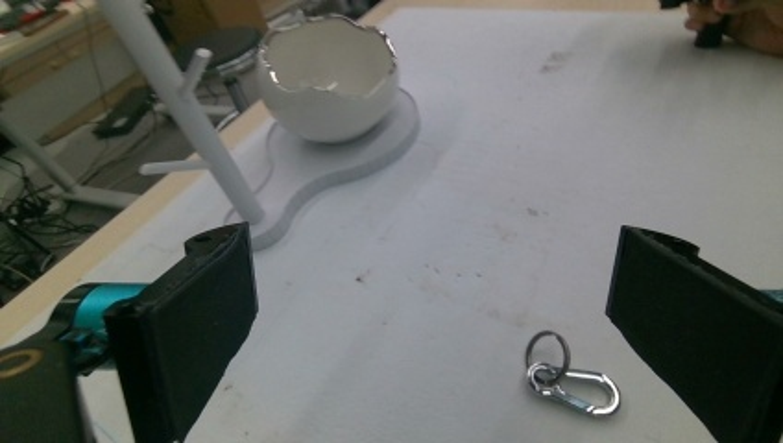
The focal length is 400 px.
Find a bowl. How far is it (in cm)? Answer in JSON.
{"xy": [327, 58], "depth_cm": 42.2}
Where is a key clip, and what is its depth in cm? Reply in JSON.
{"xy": [545, 373], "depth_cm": 23.3}
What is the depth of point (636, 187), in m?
0.316
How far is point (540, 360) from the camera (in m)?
0.239
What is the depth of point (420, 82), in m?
0.487
